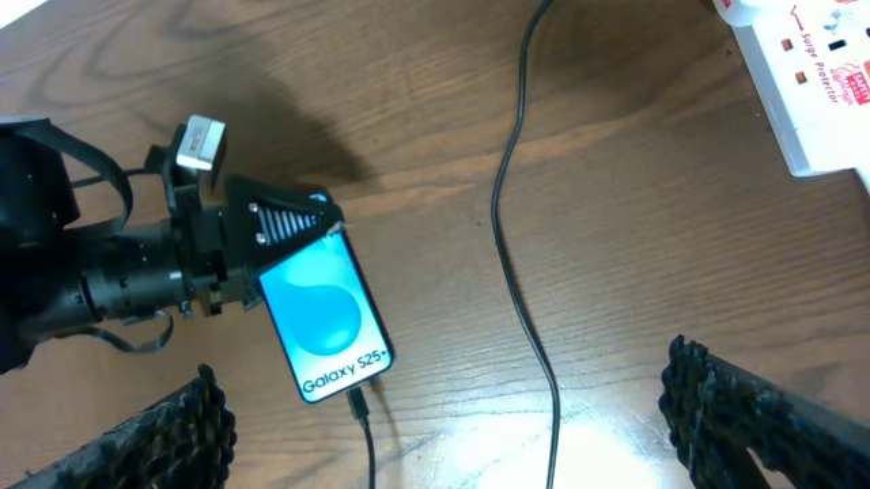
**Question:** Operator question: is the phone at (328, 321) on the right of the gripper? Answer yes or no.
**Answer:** no

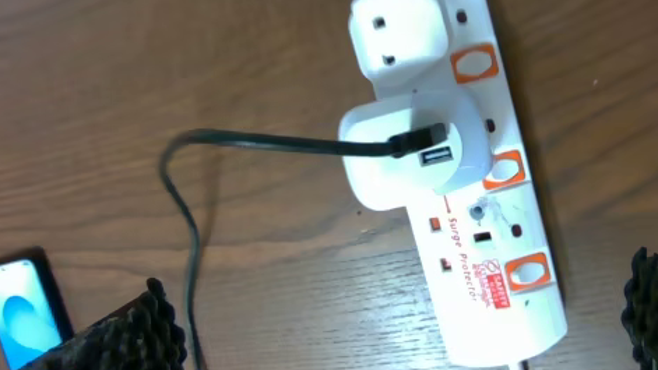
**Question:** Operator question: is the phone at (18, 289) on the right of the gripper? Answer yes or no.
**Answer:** no

